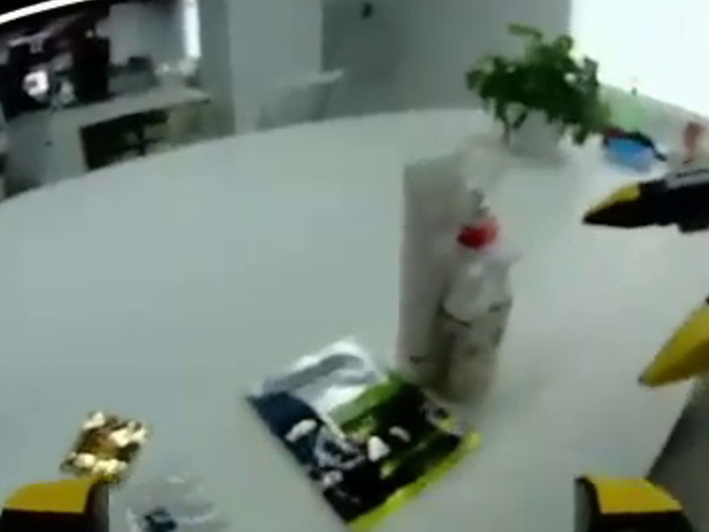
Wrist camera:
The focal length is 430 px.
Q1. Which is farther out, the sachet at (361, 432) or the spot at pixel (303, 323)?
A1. spot at pixel (303, 323)

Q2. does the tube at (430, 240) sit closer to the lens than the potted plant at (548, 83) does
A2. Yep

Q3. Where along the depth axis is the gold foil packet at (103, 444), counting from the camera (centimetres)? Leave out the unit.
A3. 27.7

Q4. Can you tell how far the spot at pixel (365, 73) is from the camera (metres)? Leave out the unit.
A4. 3.379

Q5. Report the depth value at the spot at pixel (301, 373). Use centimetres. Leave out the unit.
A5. 36.0

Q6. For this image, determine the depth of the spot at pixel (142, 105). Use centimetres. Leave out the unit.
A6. 220.0

